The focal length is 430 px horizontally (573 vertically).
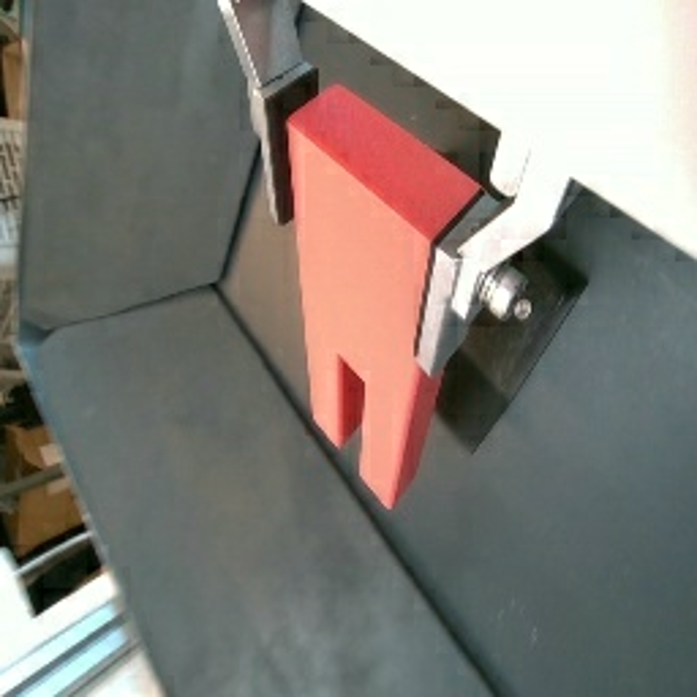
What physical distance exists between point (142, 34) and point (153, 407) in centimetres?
26.6

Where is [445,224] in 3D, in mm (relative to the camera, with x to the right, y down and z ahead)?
(27, -24, 108)

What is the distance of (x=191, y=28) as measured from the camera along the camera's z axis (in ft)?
1.209

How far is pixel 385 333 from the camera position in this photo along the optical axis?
0.139 metres

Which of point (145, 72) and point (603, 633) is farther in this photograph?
point (145, 72)

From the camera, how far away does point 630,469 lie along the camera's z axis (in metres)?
0.262

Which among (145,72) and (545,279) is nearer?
(545,279)

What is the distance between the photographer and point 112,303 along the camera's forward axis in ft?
1.598

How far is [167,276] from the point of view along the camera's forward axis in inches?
18.62

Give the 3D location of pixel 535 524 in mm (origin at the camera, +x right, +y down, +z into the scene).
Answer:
(139, 94, 302)

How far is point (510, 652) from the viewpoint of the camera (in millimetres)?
325

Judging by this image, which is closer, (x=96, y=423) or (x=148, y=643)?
(x=148, y=643)

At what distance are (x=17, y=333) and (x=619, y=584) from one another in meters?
0.624

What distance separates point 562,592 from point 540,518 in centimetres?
4.1

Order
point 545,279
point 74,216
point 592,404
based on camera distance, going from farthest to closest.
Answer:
point 74,216 → point 592,404 → point 545,279

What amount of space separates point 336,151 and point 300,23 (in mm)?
306

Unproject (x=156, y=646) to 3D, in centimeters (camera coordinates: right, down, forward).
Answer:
(-16.2, 19.8, 37.2)

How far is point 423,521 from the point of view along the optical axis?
35.9 cm

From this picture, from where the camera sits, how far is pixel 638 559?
265mm

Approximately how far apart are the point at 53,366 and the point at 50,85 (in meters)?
0.225

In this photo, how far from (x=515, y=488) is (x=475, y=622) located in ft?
0.320

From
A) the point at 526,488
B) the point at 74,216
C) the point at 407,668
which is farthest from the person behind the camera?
the point at 74,216

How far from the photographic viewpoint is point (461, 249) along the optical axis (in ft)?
0.329
